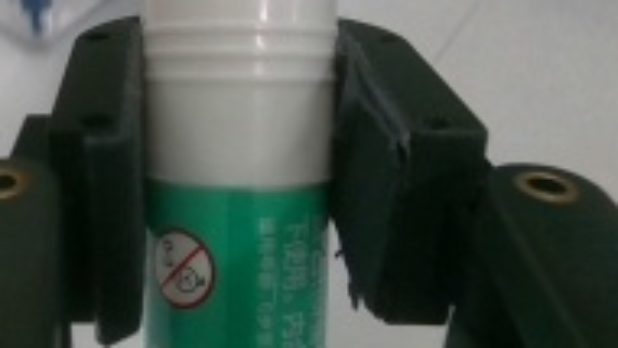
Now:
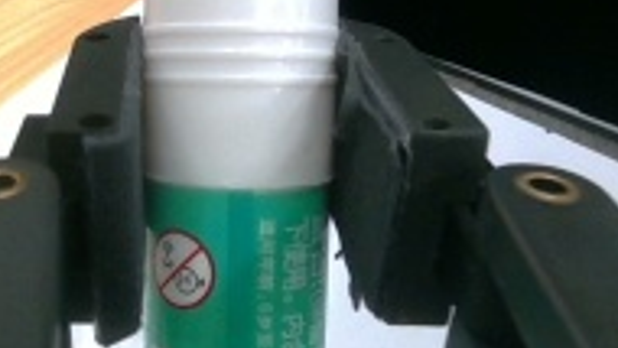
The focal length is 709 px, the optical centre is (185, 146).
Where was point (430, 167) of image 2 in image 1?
on the gripper
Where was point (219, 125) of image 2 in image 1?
moved
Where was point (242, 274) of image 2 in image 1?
moved
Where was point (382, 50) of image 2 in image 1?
on the gripper
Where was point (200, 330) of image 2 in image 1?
moved
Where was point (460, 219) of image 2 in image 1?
on the gripper
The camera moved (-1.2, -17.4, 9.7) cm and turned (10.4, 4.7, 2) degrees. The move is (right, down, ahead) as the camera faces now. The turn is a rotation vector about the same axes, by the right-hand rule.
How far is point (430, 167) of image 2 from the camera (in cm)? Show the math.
Match in image 1: it moves with the camera, so can't triangulate
Depth ≈ 7.7 cm
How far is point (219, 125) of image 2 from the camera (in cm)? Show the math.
Match in image 1: it moved, so can't triangulate
Depth ≈ 8.9 cm
